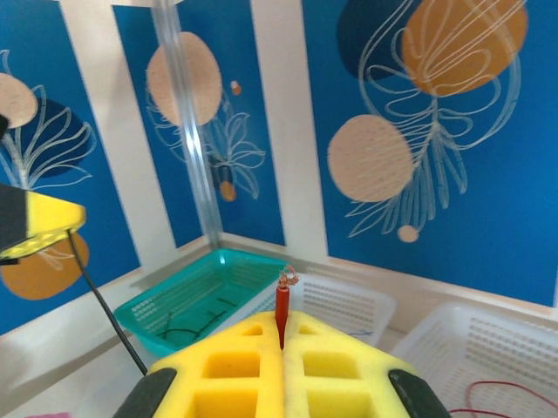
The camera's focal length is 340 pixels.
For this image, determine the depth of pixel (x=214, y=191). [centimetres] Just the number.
99.5
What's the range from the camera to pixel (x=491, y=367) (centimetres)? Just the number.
56.9
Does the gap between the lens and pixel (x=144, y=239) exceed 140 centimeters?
No.
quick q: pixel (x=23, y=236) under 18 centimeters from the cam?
No.
